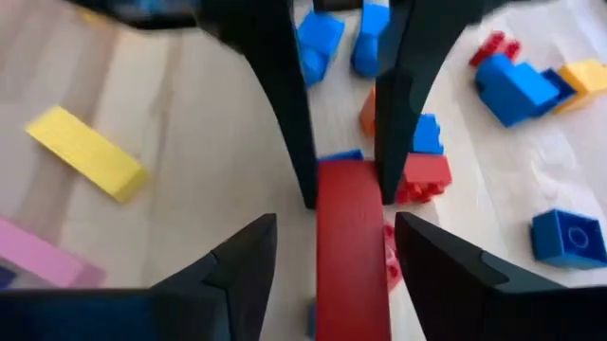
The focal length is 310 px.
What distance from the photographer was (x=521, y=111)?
245 millimetres

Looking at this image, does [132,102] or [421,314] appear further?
[132,102]

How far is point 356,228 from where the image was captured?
0.110 m

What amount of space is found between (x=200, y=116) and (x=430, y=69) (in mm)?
164

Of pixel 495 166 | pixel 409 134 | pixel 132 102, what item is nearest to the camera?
pixel 409 134

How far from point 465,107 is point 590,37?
22.0 cm

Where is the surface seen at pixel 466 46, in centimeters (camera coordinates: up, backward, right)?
(12.4, -30.2, 16.0)

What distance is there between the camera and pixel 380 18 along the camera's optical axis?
0.250 metres

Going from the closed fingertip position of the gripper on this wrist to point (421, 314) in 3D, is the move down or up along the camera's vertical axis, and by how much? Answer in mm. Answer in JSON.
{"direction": "down", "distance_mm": 21}

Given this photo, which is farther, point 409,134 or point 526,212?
point 526,212

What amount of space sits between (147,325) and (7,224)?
16.7 centimetres

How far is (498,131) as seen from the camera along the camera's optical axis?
258mm

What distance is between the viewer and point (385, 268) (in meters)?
0.104

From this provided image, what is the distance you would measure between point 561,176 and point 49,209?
0.363 meters

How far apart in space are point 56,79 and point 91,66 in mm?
23

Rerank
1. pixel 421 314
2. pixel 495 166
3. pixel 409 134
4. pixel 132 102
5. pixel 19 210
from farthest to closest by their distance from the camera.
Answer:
pixel 495 166 > pixel 132 102 > pixel 19 210 > pixel 409 134 > pixel 421 314

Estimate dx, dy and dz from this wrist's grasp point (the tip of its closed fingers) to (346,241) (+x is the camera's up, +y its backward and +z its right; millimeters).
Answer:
(-6, 1, 4)

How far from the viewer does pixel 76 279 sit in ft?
0.470

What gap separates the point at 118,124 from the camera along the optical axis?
20.5 cm

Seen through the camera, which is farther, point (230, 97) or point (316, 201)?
point (230, 97)

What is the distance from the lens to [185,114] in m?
0.217

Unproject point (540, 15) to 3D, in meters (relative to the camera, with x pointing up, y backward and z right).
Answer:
(0.179, -0.347, 0.268)

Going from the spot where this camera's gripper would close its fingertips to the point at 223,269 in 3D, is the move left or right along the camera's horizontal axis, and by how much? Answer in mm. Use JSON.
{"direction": "left", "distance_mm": 28}

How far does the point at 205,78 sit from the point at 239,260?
7.75 inches

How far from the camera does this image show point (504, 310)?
0.054m

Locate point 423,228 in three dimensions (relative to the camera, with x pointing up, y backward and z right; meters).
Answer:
(-0.017, -0.090, 0.035)

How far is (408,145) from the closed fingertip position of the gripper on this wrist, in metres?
0.039
